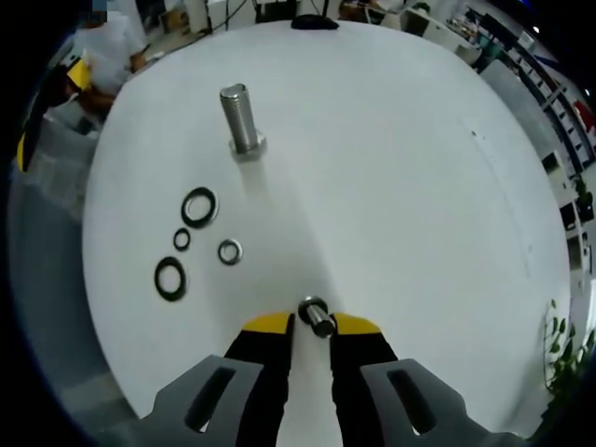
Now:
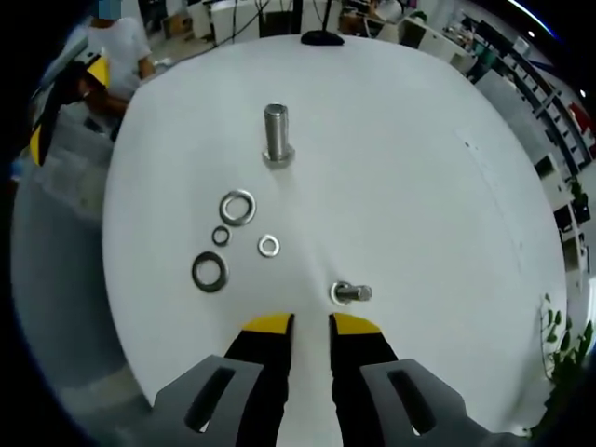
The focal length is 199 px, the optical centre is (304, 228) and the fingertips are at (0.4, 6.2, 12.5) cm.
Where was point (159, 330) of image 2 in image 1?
[130, 336]
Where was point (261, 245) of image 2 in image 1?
[222, 250]
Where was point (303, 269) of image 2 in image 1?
[268, 275]
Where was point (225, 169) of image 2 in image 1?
[196, 164]
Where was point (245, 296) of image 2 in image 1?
[206, 306]
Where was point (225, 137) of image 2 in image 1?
[198, 130]
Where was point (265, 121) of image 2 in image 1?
[223, 105]
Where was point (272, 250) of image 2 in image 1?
[234, 255]
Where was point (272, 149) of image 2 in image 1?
[237, 138]
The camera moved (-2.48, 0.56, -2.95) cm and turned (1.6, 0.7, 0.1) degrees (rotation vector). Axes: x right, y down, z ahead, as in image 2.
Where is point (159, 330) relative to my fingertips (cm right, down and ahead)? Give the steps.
Match in image 1: (130, 336)
Lens distortion: too large to triangulate
Estimated depth: about 13.1 cm
Right of the camera: about -13.7 cm
Down from the camera: about 9.6 cm
Offset = (right, down, depth) - fingertips = (-13.7, 9.6, 13.1) - (0.4, 6.2, 12.5) = (-14.1, 3.4, 0.6) cm
Would the fingertips close on that exact spot? no
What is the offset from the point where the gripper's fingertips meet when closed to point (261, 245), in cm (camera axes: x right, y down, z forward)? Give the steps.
Match in image 1: (222, 250)
Lens distortion: too large to triangulate
Estimated depth: about 16.4 cm
Right of the camera: about -3.7 cm
Down from the camera: about 1.4 cm
Offset = (right, down, depth) - fingertips = (-3.7, 1.4, 16.4) - (0.4, 6.2, 12.5) = (-4.1, -4.8, 3.9) cm
Would the fingertips close on that exact spot? no
